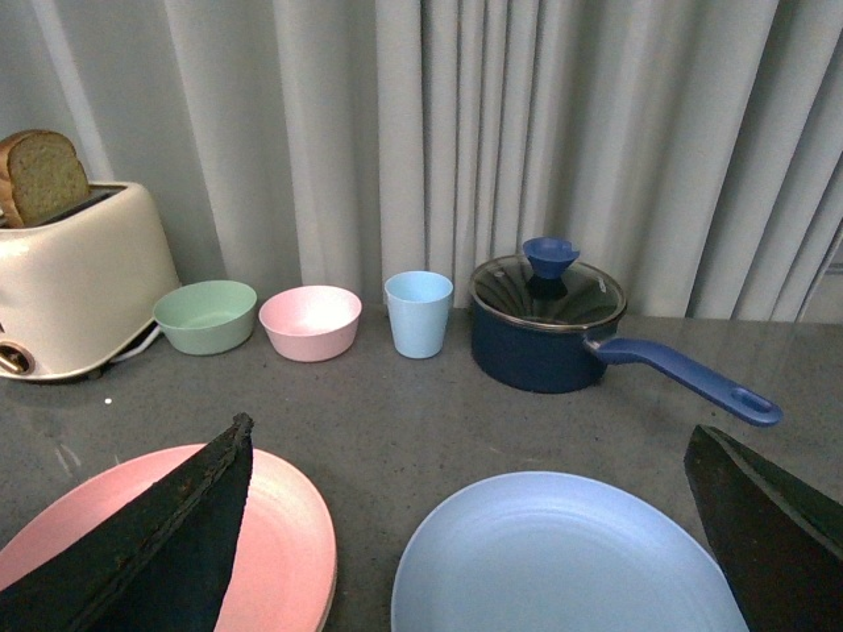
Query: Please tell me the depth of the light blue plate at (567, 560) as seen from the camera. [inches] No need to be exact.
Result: 15
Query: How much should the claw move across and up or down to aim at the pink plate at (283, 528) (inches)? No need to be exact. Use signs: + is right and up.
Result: -4, -10
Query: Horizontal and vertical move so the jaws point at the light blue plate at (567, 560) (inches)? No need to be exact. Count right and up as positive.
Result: +4, -11
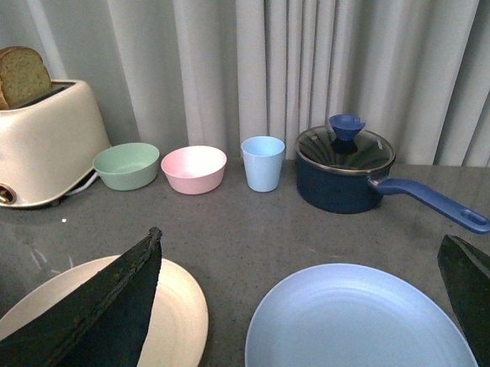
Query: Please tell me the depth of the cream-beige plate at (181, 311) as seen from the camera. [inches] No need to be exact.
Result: 15
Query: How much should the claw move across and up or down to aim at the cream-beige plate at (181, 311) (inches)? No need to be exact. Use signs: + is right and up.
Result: -4, -10
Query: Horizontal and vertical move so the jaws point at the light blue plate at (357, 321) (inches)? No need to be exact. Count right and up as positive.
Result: +4, -11
